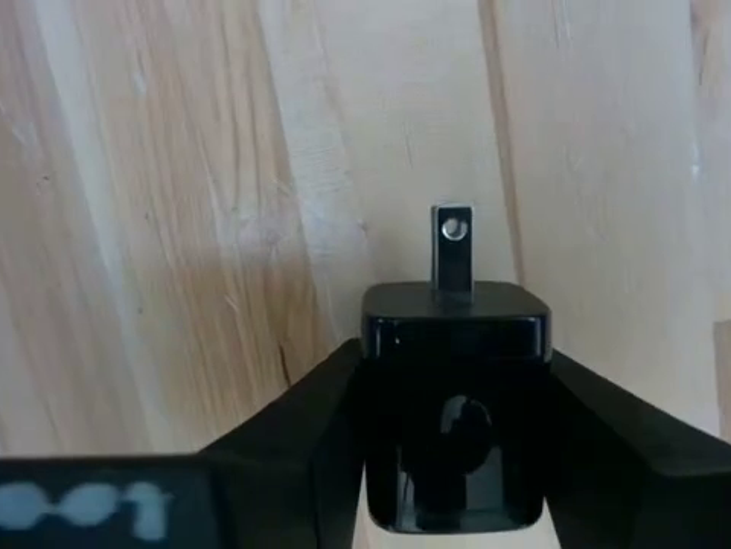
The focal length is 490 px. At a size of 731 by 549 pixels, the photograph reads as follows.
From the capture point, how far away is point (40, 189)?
0.328 ft

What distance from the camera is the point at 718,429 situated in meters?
0.106

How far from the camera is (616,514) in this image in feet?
0.201

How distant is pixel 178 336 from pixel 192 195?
0.095ft

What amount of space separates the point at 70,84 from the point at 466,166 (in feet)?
0.251

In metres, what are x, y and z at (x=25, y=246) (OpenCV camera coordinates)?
(-0.067, -0.006, 0.102)

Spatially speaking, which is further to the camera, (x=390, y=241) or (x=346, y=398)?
(x=390, y=241)

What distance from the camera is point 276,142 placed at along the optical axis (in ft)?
0.320

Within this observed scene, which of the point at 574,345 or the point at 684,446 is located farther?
the point at 574,345

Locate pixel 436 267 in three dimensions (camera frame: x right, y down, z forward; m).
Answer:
(0.013, -0.001, 0.090)

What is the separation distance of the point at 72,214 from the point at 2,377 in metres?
0.038

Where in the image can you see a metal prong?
[451, 247]

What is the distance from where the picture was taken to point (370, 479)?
3.13 inches

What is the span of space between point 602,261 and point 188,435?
96 millimetres

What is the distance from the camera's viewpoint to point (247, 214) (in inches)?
3.94

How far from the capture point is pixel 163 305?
10.4 centimetres

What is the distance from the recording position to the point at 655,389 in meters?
0.105
